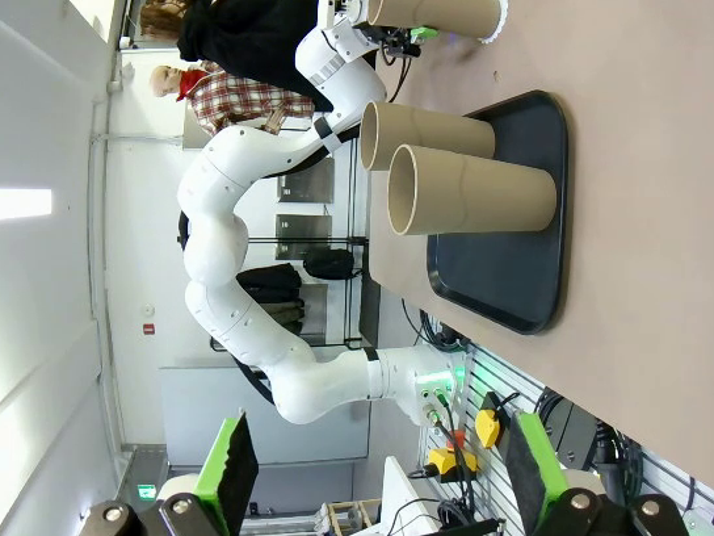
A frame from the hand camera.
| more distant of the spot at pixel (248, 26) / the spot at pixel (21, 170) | The spot at pixel (21, 170) |
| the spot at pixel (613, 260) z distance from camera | 0.375 m |
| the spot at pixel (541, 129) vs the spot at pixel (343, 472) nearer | The spot at pixel (541, 129) |
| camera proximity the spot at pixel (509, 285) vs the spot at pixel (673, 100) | The spot at pixel (673, 100) |
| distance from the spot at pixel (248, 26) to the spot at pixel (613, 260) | 1.814 m |
